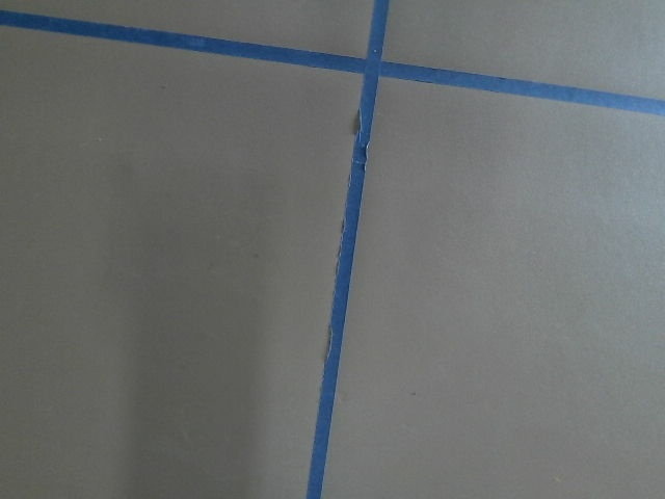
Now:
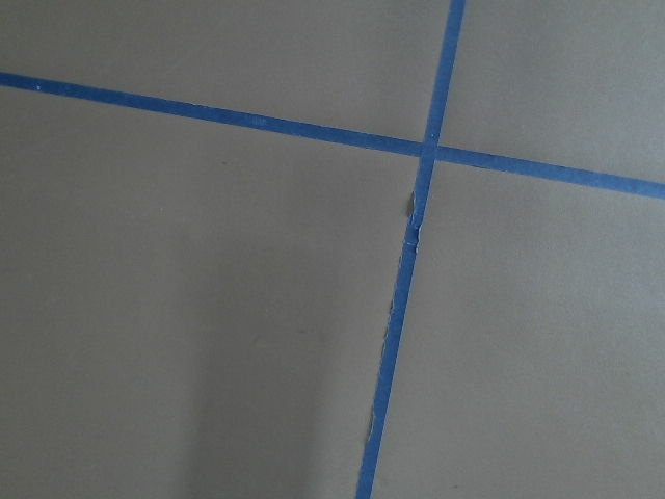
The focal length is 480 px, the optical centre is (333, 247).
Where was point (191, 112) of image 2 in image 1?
[124, 36]
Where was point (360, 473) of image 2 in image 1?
[321, 389]
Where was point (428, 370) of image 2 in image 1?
[382, 285]
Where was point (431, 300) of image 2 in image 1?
[382, 217]
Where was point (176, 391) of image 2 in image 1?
[131, 324]
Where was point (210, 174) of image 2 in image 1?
[149, 100]
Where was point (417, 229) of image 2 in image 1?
[364, 146]
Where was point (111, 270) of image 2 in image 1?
[52, 206]
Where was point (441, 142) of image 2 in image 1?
[384, 58]
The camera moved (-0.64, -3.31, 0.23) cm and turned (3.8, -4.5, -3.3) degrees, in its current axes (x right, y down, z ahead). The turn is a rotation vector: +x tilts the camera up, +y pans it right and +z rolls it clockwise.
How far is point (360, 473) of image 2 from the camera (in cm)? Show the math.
Match in image 1: (321, 389)
Lens distortion: small
Without the rotation = (321, 389) rotated by (-3.8, 4.5, 3.3) degrees = (350, 425)
Disparity in y = 425 - 473 = -48 px
Pixels from centre = 425 - 247 = 178 px
Depth = (focal length * move down - pixels from centre * move ahead) / disparity = (480 * (-3.31) - 178 * 0.23) / (-48) = (-1588.8 - 40.94) / (-48) = -1629.74 / (-48) = 34.0 cm
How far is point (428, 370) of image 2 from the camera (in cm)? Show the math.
Match in image 1: (382, 285)
Lens distortion: small
Without the rotation = (382, 285) rotated by (-3.8, 4.5, 3.3) degrees = (418, 322)
Disparity in y = 322 - 370 = -48 px
Pixels from centre = 322 - 247 = 75 px
Depth = (focal length * move down - pixels from centre * move ahead) / disparity = (480 * (-3.31) - 75 * 0.23) / (-48) = (-1588.8 - 17.25) / (-48) = -1606.05 / (-48) = 33.5 cm
